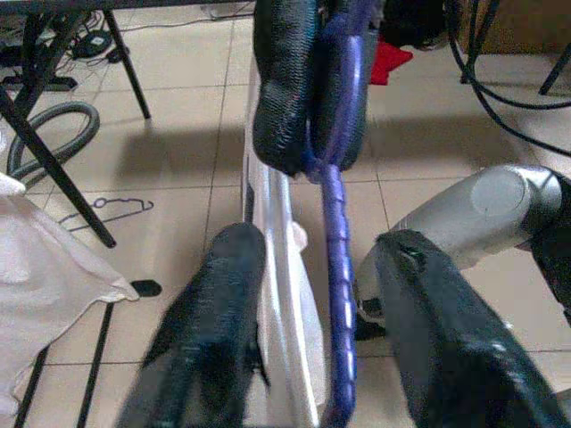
Estimate how far point (421, 308) lies from point (108, 17) in the physical scene.
The distance is about 138.7 centimetres.

Estimate how far point (160, 277) lies from point (62, 286) in the physical scene.
The distance is about 24.4 centimetres.

Estimate how far point (12, 283) lies from point (74, 382) in the physical scene.
The distance is about 32.5 centimetres.

Need depth of point (159, 275) from the camera.
Depth: 101.8 centimetres.

Which is nearer to us in this shot, point (62, 286) or point (421, 308)?
Point (421, 308) sits closer.

How far from the camera would you say point (12, 283) is?
That's 71.9 centimetres.

If I'm looking through this camera, how far away is point (108, 17)?
113.6 centimetres, roughly.

